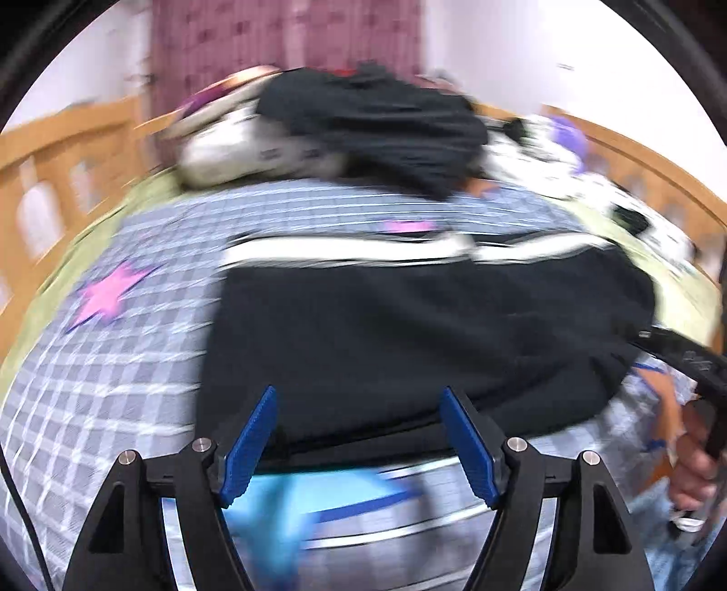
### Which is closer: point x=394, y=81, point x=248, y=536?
Looking at point x=394, y=81 and point x=248, y=536, what sits nearer the lens is point x=248, y=536.

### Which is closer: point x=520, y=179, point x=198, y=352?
Looking at point x=520, y=179 and point x=198, y=352, what sits nearer the lens is point x=198, y=352.

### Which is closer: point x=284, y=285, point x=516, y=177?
Looking at point x=284, y=285 and point x=516, y=177, what sits nearer the lens is point x=284, y=285.

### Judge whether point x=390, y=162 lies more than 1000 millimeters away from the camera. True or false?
False

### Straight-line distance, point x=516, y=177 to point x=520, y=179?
Taking depth into account, point x=516, y=177 and point x=520, y=179 are 15 millimeters apart.

